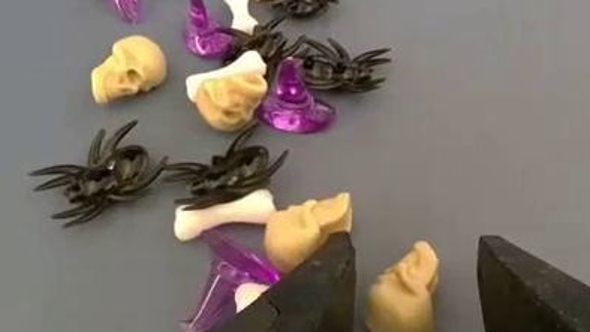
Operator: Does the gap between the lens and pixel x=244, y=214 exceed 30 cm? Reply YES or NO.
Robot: NO
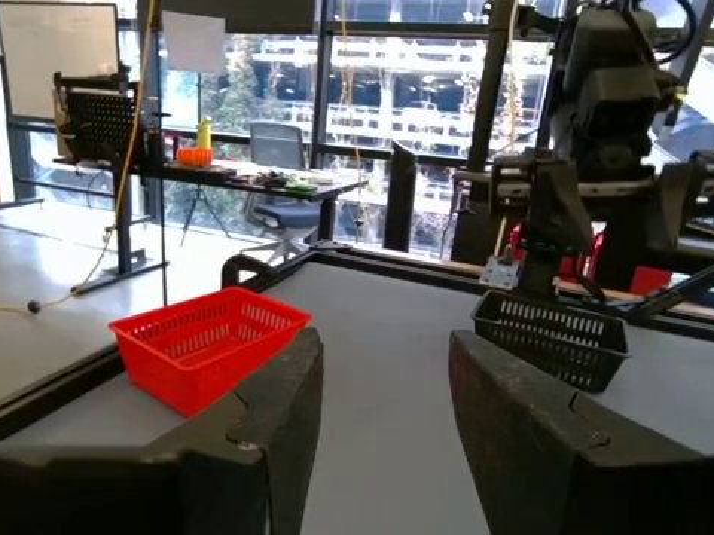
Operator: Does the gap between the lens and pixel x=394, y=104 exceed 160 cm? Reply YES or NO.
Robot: YES
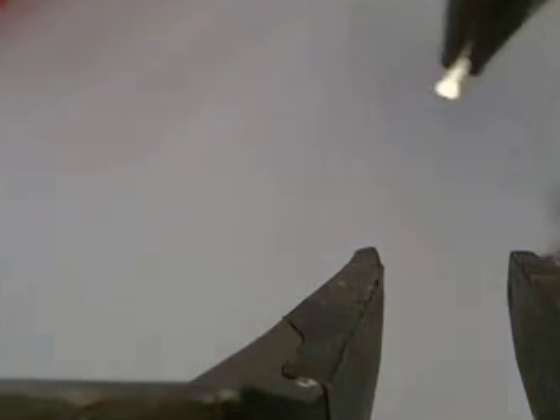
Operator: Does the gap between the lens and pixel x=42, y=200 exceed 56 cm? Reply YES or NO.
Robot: NO
